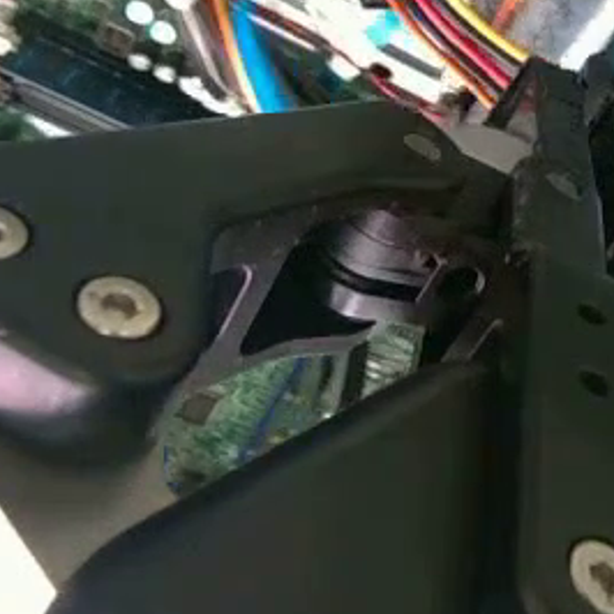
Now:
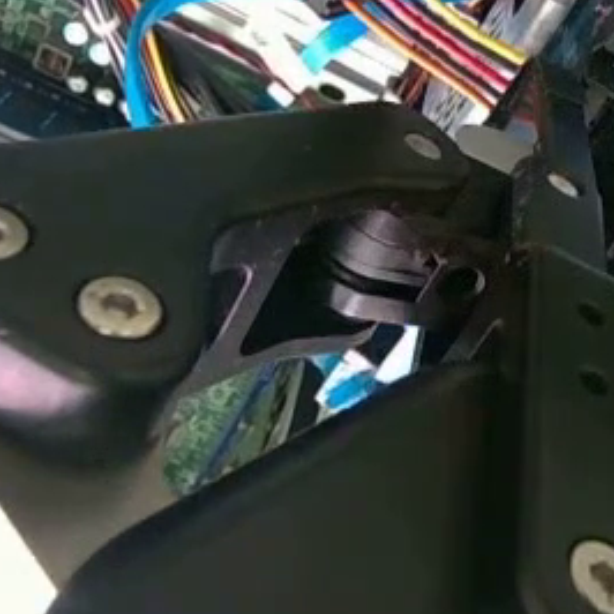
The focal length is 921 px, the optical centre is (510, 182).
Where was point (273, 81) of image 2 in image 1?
[336, 56]
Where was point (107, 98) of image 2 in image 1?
[167, 75]
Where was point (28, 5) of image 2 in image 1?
out of view
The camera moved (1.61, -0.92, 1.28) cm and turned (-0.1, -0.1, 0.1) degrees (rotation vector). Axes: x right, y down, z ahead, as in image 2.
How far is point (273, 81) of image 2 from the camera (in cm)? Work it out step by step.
Match in image 1: (336, 56)
Lens distortion: small
Without the rotation = (336, 56) rotated by (0.1, 0.1, -0.1) degrees = (337, 55)
Disparity in x = 337 - 273 = 64 px
Pixels from centre = 337 - 510 = -173 px
Depth = (focal length * move right - pixels from centre * move ahead) / disparity = (921 * 1.61 - (-173) * 1.28) / 64 = (1482.81 - (-221.44)) / 64 = 1704.25 / 64 = 26.6 cm
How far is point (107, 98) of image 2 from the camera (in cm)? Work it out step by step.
Match in image 1: (167, 75)
Lens distortion: small
Without the rotation = (167, 75) rotated by (0.1, 0.1, -0.1) degrees = (169, 74)
Disparity in x = 169 - 107 = 62 px
Pixels from centre = 169 - 510 = -341 px
Depth = (focal length * move right - pixels from centre * move ahead) / disparity = (921 * 1.61 - (-341) * 1.28) / 62 = (1482.81 - (-436.48)) / 62 = 1919.29 / 62 = 31.0 cm
